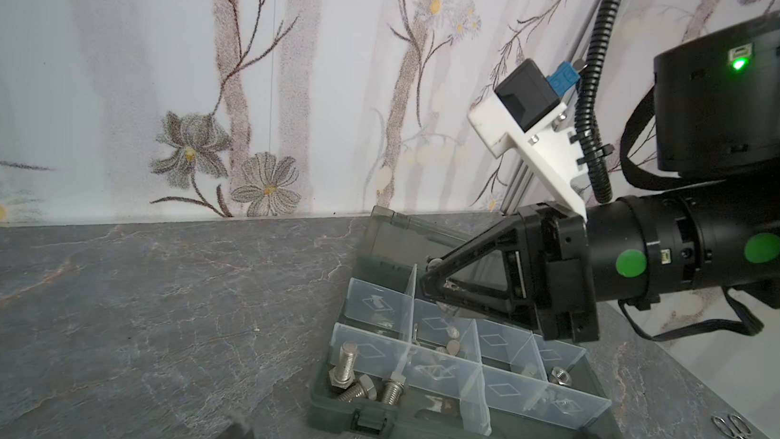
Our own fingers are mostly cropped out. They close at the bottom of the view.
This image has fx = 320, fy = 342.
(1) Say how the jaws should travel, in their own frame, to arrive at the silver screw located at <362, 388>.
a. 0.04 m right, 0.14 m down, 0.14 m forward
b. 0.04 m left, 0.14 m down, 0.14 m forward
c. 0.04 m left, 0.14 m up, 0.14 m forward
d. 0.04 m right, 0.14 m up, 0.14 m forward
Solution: b
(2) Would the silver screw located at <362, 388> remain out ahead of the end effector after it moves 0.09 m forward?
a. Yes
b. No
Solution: a
